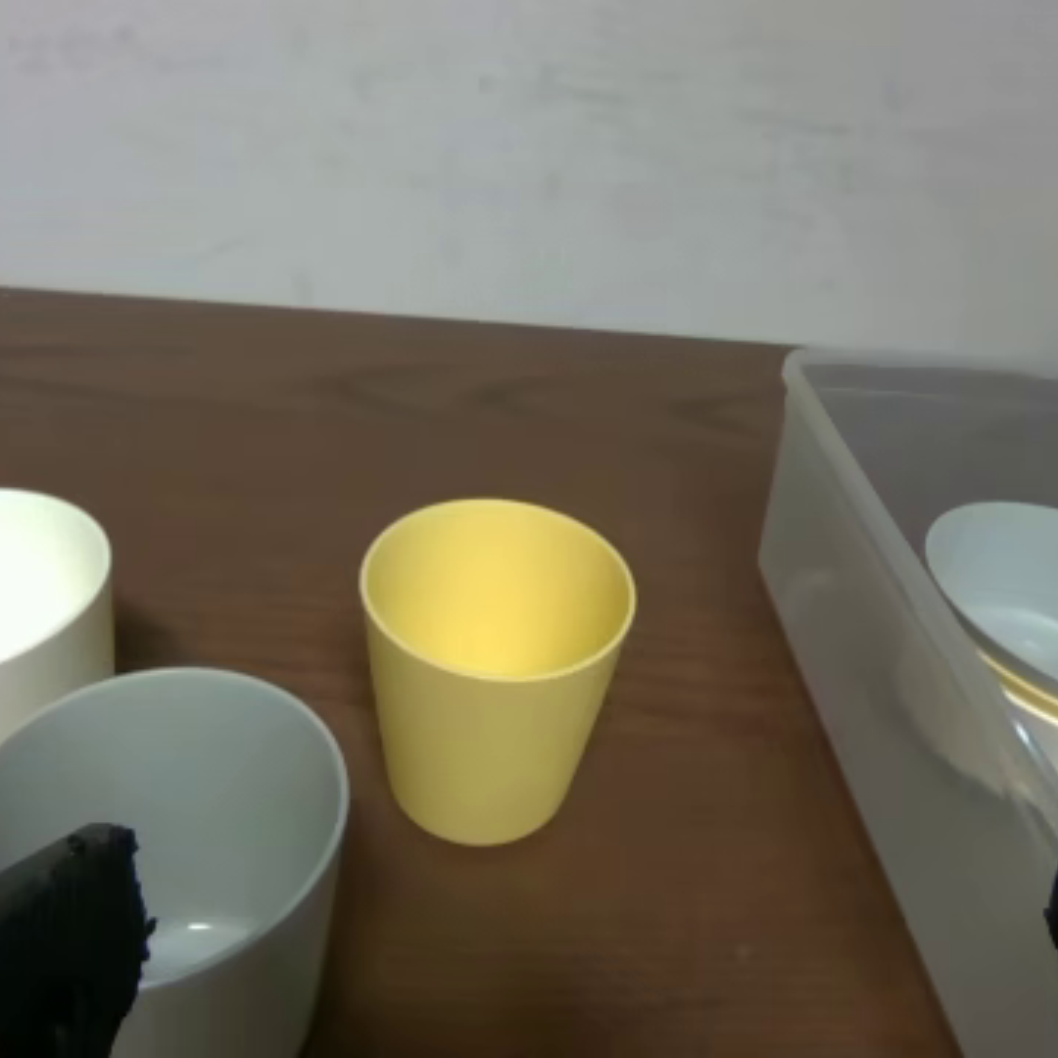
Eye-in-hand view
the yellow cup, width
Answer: 63 mm
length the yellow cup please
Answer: 103 mm
